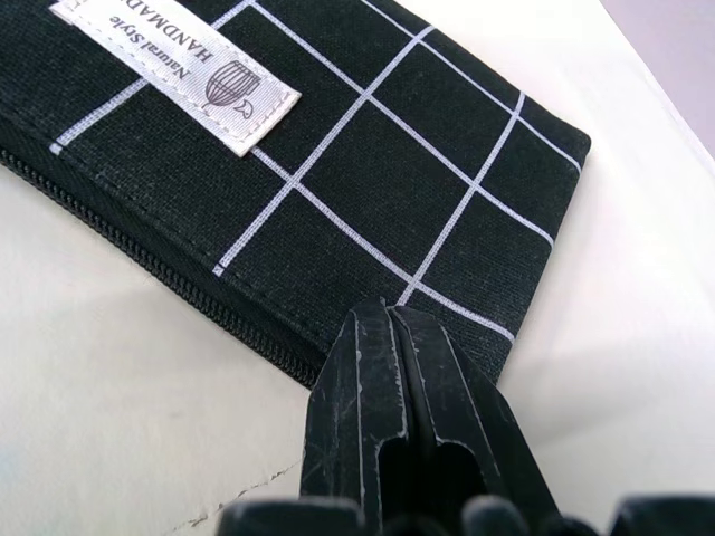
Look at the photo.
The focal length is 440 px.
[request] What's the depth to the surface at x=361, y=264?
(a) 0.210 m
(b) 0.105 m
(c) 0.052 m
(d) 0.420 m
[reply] (b) 0.105 m
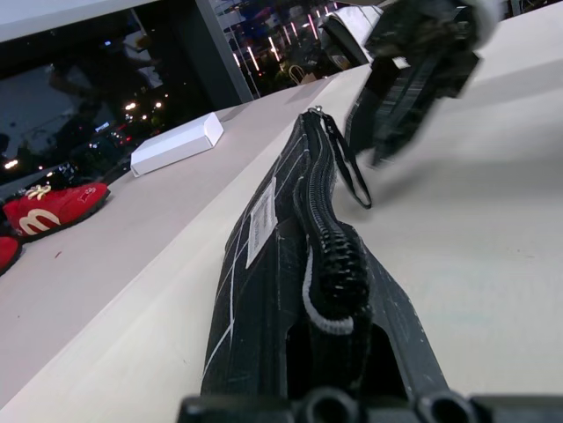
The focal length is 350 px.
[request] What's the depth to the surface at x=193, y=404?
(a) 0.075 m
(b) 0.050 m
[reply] (b) 0.050 m
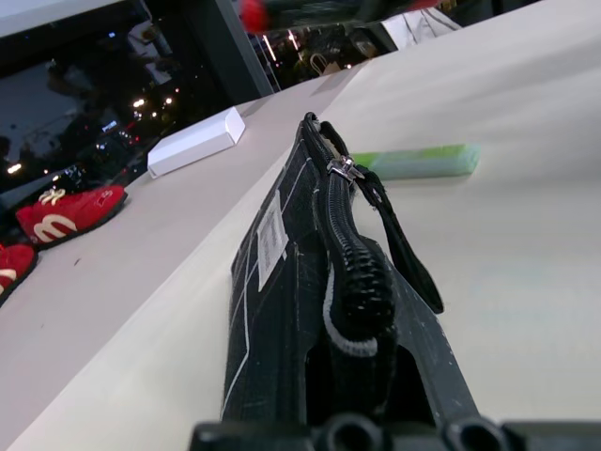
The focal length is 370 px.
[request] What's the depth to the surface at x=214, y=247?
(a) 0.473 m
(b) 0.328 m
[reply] (b) 0.328 m
